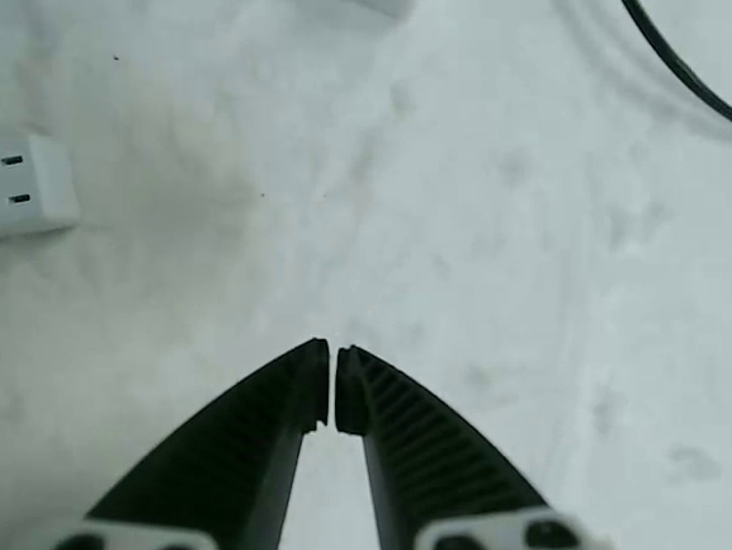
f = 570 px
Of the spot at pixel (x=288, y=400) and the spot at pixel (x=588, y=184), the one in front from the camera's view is the spot at pixel (x=288, y=400).
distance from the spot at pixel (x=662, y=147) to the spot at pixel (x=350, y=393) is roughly one hundred fifty-nine millimetres
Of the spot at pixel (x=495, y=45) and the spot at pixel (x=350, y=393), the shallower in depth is the spot at pixel (x=350, y=393).
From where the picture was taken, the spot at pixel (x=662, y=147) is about two hundred eleven millimetres away.
